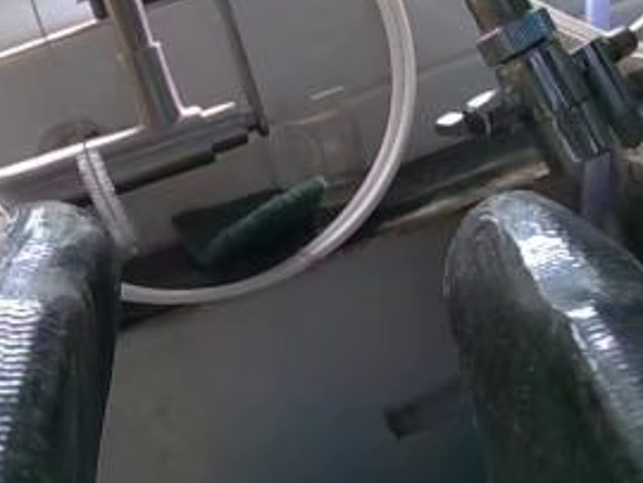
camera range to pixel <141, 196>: 465 millimeters
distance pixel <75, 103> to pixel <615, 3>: 283 millimeters
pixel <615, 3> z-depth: 492 millimeters
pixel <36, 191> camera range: 432 millimeters
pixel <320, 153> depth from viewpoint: 482 millimeters
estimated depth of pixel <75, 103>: 477 millimeters
